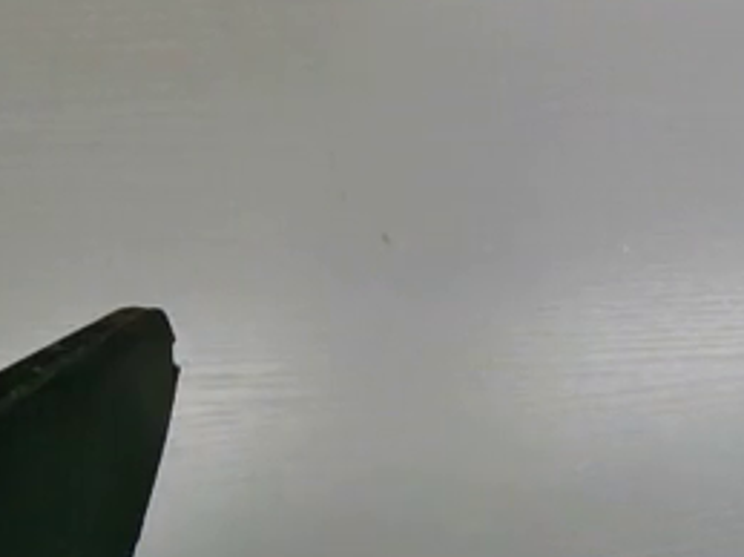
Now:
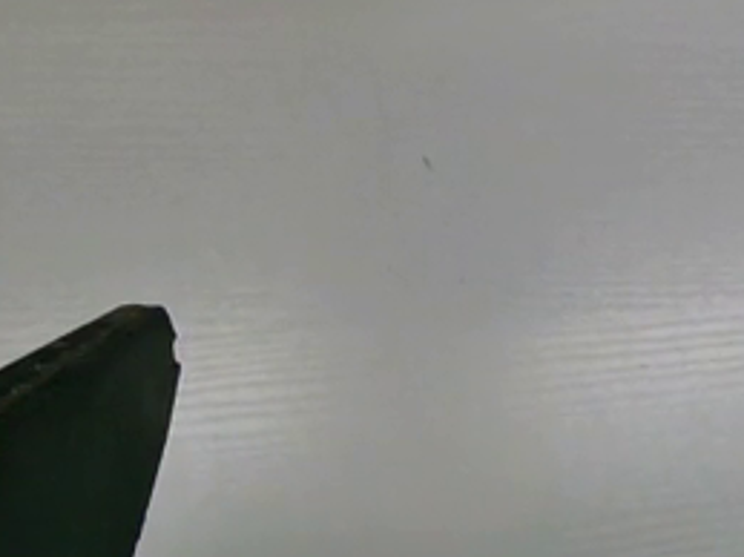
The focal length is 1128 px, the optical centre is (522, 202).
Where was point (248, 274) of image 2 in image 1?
[208, 355]
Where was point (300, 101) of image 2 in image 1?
[257, 181]
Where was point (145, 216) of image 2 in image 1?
[105, 301]
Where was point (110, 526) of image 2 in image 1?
on the gripper
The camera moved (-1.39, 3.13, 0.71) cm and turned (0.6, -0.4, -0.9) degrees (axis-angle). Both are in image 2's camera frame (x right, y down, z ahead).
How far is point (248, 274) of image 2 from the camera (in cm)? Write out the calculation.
Match in image 1: (208, 355)
Lens distortion: small
Corrected for the turn = (208, 355) rotated by (-0.6, 0.4, 0.9) degrees = (214, 362)
Disparity in y = 362 − 274 = 88 px
Pixels from centre = 362 − 202 = 160 px
Depth = (focal length × move down − pixels from centre × move ahead) ÷ disparity = (1128 × 3.13 − 160 × 0.71) ÷ 88 = (3530.64 − 113.6) ÷ 88 = 3417.04 ÷ 88 = 38.8 cm
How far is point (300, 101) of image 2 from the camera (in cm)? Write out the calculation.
Match in image 1: (257, 181)
Lens distortion: small
Corrected for the turn = (257, 181) rotated by (-0.6, 0.4, 0.9) degrees = (266, 189)
Disparity in y = 189 − 101 = 88 px
Pixels from centre = 189 − 202 = -13 px
Depth = (focal length × move down − pixels from centre × move ahead) ÷ disparity = (1128 × 3.13 − (-13) × 0.71) ÷ 88 = (3530.64 − (-9.23)) ÷ 88 = 3539.87 ÷ 88 = 40.2 cm
